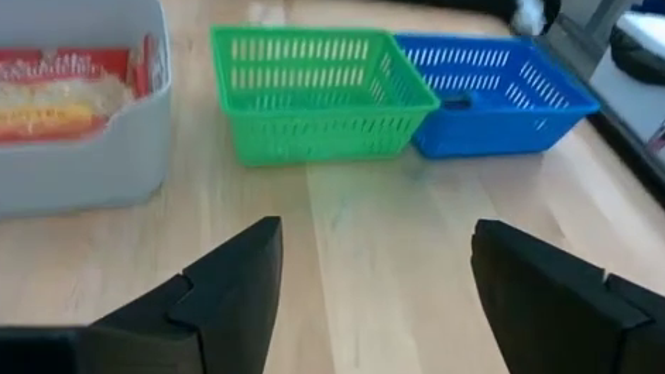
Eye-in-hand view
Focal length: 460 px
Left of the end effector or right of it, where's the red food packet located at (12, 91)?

Left

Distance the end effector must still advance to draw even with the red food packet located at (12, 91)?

Roughly 16.6 centimetres

